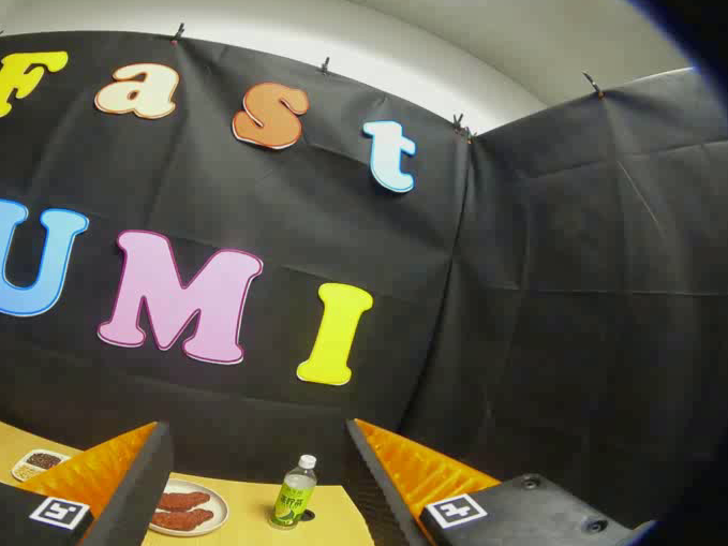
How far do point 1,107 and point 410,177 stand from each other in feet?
4.261

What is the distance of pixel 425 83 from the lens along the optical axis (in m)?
1.251

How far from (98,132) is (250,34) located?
689 mm

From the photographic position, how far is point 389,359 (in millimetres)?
994

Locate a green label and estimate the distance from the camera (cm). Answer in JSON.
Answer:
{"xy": [295, 493], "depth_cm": 51.0}

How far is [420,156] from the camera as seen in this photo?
112.6 centimetres

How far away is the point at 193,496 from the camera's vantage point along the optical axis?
20.32 inches

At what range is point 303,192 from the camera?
0.906m

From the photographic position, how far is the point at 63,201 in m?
0.592

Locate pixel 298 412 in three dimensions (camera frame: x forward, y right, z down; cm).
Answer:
(84.7, -15.4, 42.0)

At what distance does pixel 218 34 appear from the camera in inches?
33.96

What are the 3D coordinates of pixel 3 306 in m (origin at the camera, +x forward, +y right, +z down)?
(0.490, -0.820, 0.083)

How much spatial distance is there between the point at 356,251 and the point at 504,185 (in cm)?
58.0

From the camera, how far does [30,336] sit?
52.6 centimetres

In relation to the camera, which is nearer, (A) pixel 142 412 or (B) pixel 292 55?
(A) pixel 142 412

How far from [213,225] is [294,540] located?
831 mm

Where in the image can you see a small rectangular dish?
[39,465]

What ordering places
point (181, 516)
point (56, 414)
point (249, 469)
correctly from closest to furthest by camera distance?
point (181, 516), point (56, 414), point (249, 469)

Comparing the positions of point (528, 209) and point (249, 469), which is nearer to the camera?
point (249, 469)

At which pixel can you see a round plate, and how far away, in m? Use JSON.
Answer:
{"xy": [189, 510], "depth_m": 0.470}
